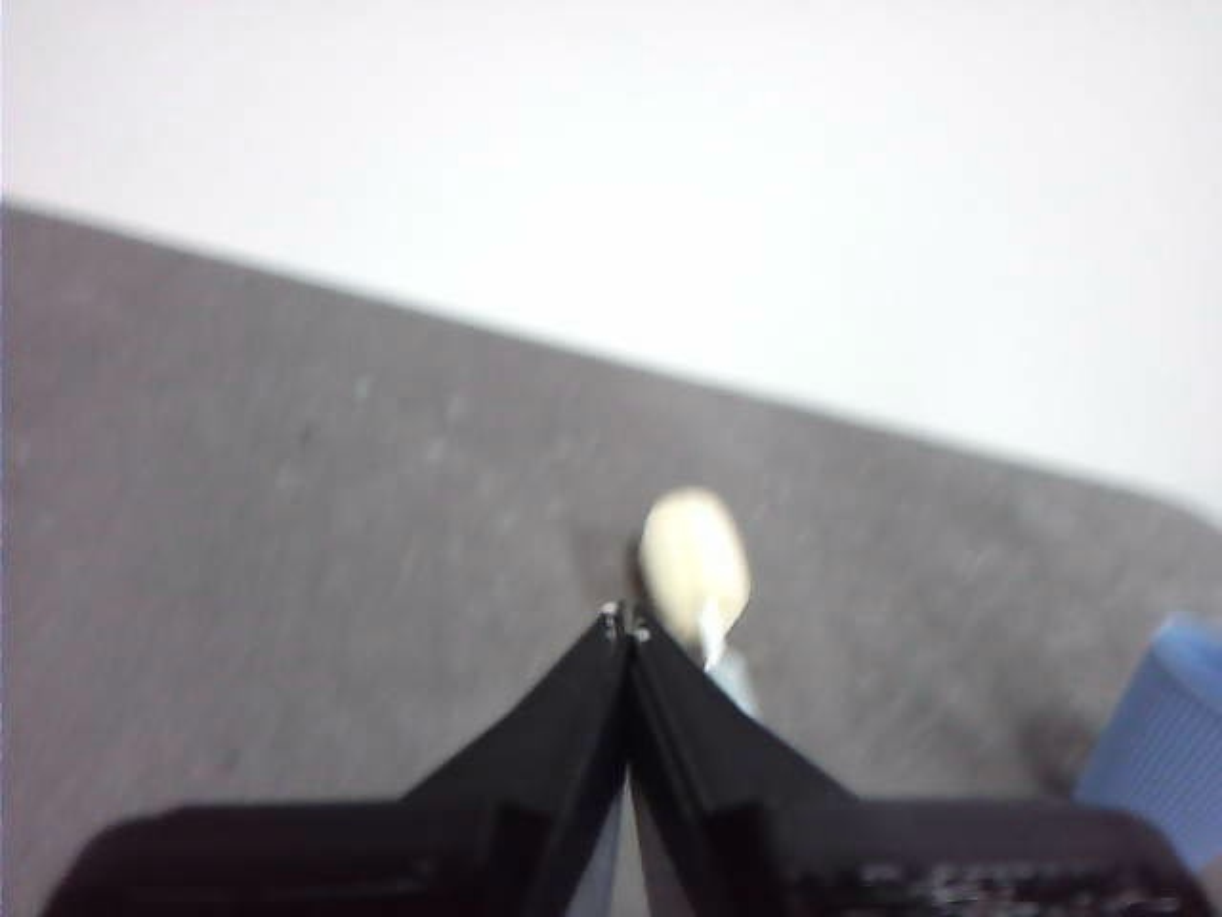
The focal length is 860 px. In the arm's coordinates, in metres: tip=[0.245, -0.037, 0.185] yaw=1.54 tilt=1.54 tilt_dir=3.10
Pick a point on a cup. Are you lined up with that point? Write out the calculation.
Cup: pixel (1169, 734)
Spot straight below the gripper: below the picture
Offset right in the picture ≈ 0.296 m
Offset up in the picture ≈ 0.204 m
Picture right, in the arm's axes = (cos(yaw), sin(yaw)) = (cos(1.54), sin(1.54)) = (0.031, 1.000)
Picture up, in the arm's axes = (-sin(yaw), cos(yaw)) = (-1.000, 0.031)
Move = offset right × picture right + offset up × picture up = 0.296 × (0.031, 1.000) + 0.204 × (-1.000, 0.031) = (-0.195, 0.302) m
Target = tip + move = (0.245, -0.037) + (-0.195, 0.302) = (0.050, 0.265) m
Length of the move = √((-0.195)² + 0.302²) = 0.359 m
Lined up (within 0.02 m)? 0.359 ≥ 0.02, so no
